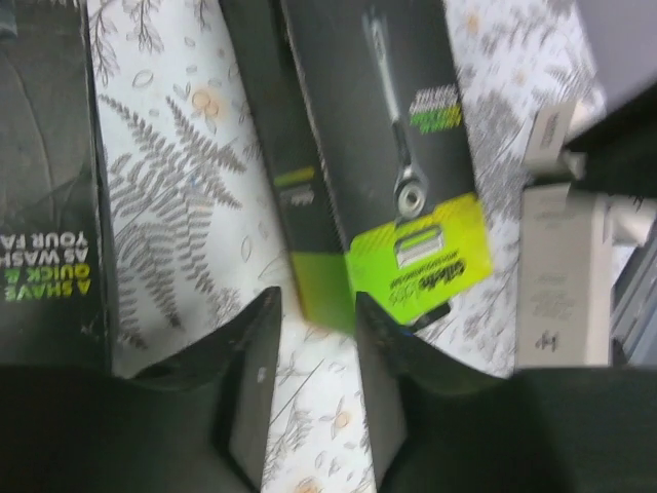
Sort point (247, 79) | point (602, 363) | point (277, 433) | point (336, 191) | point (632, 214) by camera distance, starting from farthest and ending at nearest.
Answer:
point (632, 214), point (602, 363), point (277, 433), point (247, 79), point (336, 191)

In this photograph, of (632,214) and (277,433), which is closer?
(277,433)

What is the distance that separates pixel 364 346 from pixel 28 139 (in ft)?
0.384

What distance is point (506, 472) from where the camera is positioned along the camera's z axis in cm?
3.9

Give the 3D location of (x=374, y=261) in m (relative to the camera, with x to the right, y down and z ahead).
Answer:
(0.025, 0.005, 0.187)

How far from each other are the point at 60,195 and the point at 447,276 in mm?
175

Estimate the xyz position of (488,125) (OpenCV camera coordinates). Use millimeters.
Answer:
(129, -96, 309)

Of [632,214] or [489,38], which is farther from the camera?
[632,214]

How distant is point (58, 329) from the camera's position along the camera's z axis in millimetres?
122

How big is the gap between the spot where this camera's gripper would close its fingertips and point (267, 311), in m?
0.034

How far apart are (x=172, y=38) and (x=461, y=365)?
190 millimetres

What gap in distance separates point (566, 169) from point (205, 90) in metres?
0.271

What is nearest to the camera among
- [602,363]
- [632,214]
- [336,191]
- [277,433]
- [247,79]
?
[336,191]

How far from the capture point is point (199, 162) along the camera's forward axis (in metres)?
0.196

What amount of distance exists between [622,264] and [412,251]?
1.214 ft

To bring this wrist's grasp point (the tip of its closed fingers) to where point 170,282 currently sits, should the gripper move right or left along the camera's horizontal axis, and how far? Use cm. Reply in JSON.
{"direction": "left", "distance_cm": 6.9}

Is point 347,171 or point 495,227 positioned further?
point 495,227

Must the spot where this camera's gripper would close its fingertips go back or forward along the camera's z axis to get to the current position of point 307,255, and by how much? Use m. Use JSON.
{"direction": "forward", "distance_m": 0.052}

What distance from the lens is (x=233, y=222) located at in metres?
0.205

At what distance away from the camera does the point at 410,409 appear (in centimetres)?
6.2

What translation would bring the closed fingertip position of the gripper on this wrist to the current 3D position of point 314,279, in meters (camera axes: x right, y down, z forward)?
(-0.002, -0.003, 0.054)

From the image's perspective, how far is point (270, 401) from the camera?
0.419ft

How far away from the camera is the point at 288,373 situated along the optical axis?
0.735 ft

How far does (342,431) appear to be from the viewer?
244mm

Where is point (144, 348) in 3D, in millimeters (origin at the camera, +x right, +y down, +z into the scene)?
(-81, 45, 185)

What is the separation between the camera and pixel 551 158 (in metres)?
0.311

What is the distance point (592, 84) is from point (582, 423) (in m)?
0.471
